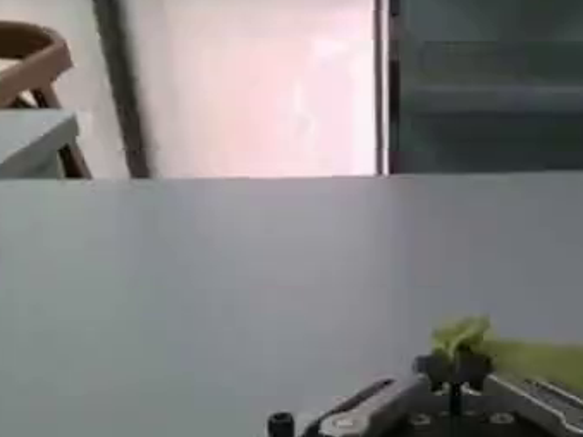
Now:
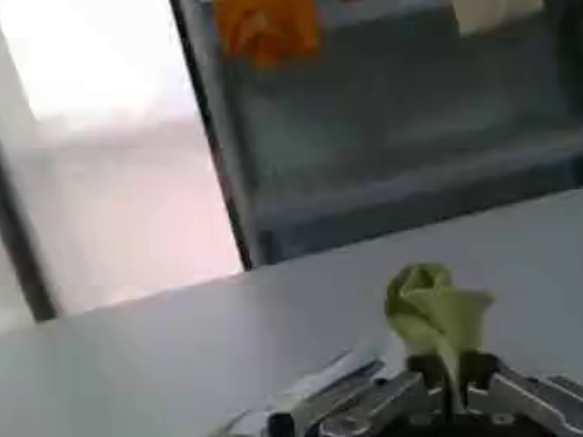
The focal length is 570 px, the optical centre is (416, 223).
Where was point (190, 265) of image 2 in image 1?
[289, 122]
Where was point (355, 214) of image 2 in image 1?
[487, 111]
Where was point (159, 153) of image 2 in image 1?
out of view
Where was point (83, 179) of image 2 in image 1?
[198, 1]
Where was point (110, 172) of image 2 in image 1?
[228, 0]
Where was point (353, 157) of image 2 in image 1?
[506, 46]
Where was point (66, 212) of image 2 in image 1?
[173, 33]
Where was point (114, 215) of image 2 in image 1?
[222, 49]
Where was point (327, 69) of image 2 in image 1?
out of view
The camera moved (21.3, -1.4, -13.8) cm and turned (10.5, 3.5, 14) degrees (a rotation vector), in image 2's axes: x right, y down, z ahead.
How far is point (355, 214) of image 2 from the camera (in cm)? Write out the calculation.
Same point in image 1: (487, 111)
Lens distortion: small
Corrected for the turn = (487, 111) rotated by (-10.5, -3.5, -14) degrees = (435, 207)
Disparity in x = 435 - 355 = 80 px
Pixels from centre = 435 - 416 = 19 px
Depth = (focal length * move right - pixels from centre * move ahead) / disparity = (570 * 21.3 - 19 * (-13.8)) / 80 = (12141 - (-262.2)) / 80 = 12403.2 / 80 = 155.0 cm
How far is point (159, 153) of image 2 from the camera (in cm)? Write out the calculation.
Same point in image 1: out of view, so can't triangulate
Depth by eye ~ 162.3 cm
